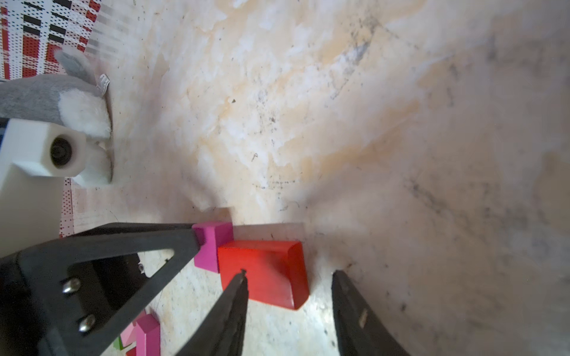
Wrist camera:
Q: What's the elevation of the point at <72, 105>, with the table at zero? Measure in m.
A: Its height is 0.044 meters.
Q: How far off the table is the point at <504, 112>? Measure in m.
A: Its height is 0.000 meters.
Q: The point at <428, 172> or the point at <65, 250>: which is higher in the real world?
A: It's the point at <65, 250>.
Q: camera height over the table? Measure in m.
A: It's 0.097 meters up.
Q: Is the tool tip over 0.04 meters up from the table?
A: Nope.
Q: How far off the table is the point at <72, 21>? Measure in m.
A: Its height is 0.025 meters.
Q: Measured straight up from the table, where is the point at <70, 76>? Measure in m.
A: It's 0.042 meters up.
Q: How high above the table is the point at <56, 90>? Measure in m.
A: It's 0.058 meters up.
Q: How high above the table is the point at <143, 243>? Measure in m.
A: Its height is 0.048 meters.
